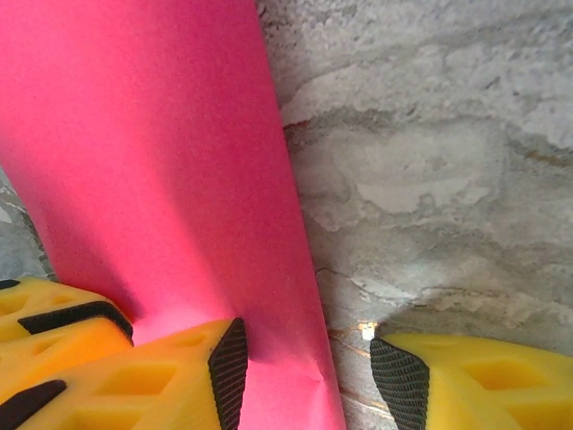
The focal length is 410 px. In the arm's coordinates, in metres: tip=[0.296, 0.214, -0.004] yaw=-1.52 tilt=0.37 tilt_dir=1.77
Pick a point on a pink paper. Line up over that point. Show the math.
Pink paper: at (132, 128)
Going straight down, the gripper lands at: (322, 334)
Gap right in the image ≈ -0.039 m
Gap up in the image ≈ 0.046 m
Image right, in the arm's axes = (cos(yaw), sin(yaw)) = (cos(-1.52), sin(-1.52)) = (0.051, -0.999)
Image up, in the arm's axes = (-sin(yaw), cos(yaw)) = (0.999, 0.051)
Move = gap right * image right + gap up * image up = -0.039 * (0.051, -0.999) + 0.046 * (0.999, 0.051) = (0.044, 0.041) m
New position = tip + move = (0.296, 0.214) + (0.044, 0.041) = (0.340, 0.255) m
Length of the move = sqrt(0.044^2 + 0.041^2) = 0.060 m
Lined up before moving (within 0.02 m)? 0.060 >= 0.02, so no
